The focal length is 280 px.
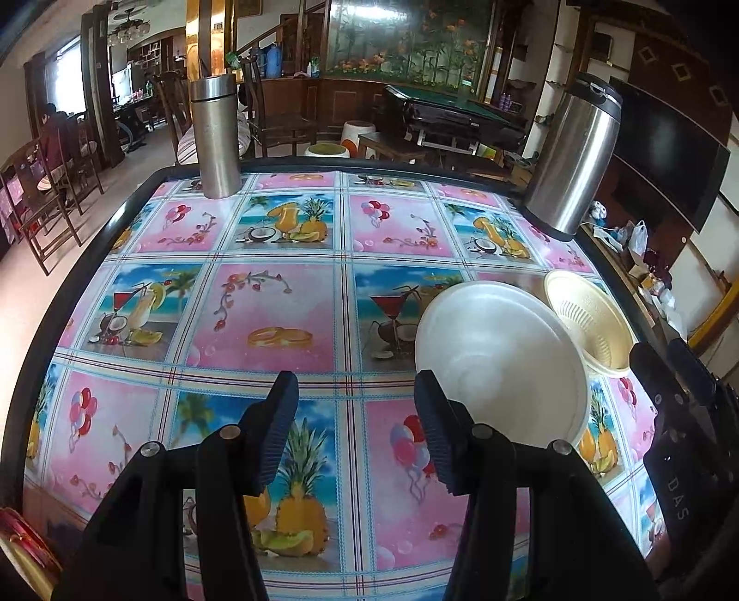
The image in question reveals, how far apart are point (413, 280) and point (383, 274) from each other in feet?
0.104

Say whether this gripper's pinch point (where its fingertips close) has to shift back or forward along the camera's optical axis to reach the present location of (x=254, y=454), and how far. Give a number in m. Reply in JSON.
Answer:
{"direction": "back", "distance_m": 0.061}

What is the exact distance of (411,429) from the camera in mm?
186

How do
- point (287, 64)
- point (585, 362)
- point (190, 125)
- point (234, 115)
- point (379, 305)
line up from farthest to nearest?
1. point (287, 64)
2. point (190, 125)
3. point (234, 115)
4. point (379, 305)
5. point (585, 362)

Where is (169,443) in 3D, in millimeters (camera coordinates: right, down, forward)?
(-135, 102, 157)

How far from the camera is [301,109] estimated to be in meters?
2.298

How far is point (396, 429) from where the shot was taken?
0.186 metres

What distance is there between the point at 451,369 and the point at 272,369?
5.64 inches

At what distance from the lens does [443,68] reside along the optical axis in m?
2.209

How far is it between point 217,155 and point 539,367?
45.2cm

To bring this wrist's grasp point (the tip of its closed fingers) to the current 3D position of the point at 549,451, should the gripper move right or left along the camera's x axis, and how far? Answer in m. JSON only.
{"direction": "right", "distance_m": 0.061}

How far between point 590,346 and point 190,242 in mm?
499

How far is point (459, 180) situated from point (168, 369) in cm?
53.1

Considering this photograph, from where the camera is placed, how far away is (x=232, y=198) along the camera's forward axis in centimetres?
37.1

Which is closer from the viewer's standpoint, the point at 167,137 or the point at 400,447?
the point at 400,447

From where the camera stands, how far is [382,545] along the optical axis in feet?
0.430

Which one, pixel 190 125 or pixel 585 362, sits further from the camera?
pixel 190 125

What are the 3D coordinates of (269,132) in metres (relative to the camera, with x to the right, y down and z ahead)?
(-0.542, -1.080, 1.521)

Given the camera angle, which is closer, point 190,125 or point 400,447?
point 400,447

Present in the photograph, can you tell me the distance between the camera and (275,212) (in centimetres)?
35.1

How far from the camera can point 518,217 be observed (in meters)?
0.429

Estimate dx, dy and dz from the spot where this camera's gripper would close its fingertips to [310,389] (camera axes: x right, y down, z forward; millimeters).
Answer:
(-32, 28, 71)

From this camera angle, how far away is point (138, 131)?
289.4 cm

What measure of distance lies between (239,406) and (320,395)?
6.1 cm

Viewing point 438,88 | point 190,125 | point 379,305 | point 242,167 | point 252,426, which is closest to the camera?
point 252,426

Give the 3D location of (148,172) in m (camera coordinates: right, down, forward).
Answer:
(-2.160, -1.366, 2.157)

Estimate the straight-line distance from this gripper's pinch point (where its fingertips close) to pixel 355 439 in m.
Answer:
0.076
